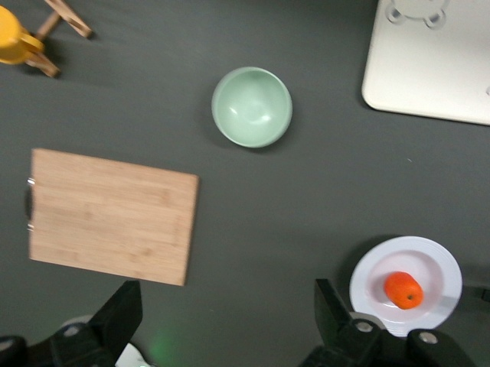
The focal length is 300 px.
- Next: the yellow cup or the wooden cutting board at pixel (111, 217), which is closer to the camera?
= yellow cup
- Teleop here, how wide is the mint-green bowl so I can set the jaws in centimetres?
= 14.1
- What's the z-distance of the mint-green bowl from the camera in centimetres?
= 56.0
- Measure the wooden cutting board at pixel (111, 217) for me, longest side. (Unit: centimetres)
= 33.3
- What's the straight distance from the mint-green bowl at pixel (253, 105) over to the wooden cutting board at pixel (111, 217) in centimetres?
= 36.4
